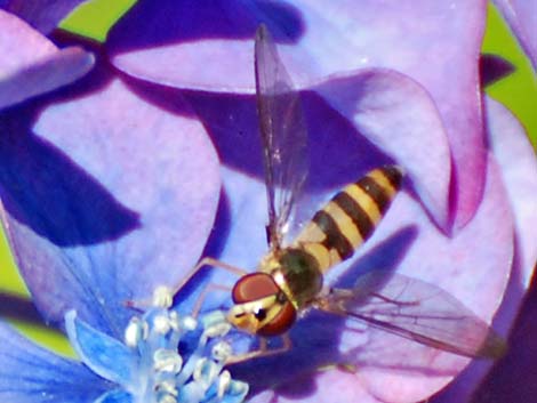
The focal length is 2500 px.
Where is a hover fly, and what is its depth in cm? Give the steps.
Position in the image: (331, 244)
Edges: (256, 32), (471, 356)
Size in pixels = sqrt((471 - 256)**2 + (356 - 32)**2) = 389 px
True size ~ 1.5 cm
Depth = focal length * true size / size in pixels = 2500 * 1.5 / 389 = 9.6 cm
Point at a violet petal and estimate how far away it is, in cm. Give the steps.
Position in the image: (383, 252)
Edges: (237, 367), (511, 257)
Size in pixels = sqrt((511 - 237)**2 + (367 - 257)**2) = 295 px
True size ~ 1.1 cm
Depth = focal length * true size / size in pixels = 2500 * 1.1 / 295 = 9.3 cm
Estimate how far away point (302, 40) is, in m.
0.096
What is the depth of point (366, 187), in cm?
9.6
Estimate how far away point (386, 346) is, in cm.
9.7
